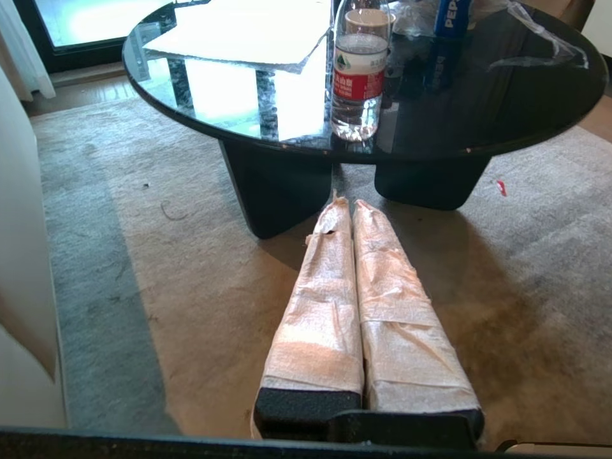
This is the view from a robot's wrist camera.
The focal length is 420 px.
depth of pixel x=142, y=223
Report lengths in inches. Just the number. 42.3
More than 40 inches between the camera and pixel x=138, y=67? No
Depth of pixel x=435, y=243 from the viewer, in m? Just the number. 1.020
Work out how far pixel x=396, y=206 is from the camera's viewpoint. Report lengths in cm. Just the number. 111.6
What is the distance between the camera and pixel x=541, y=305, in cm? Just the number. 88.9
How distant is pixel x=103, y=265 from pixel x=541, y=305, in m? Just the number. 0.992
